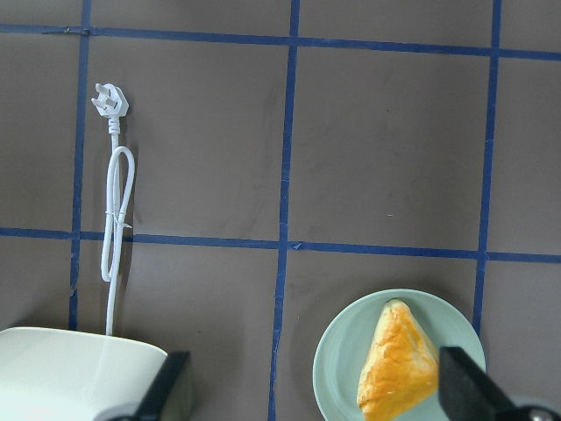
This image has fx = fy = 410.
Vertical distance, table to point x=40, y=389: 13.8 cm
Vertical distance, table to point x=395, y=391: 4.5 cm
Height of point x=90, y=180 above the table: 0.0 cm
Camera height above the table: 48.0 cm
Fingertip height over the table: 32.3 cm
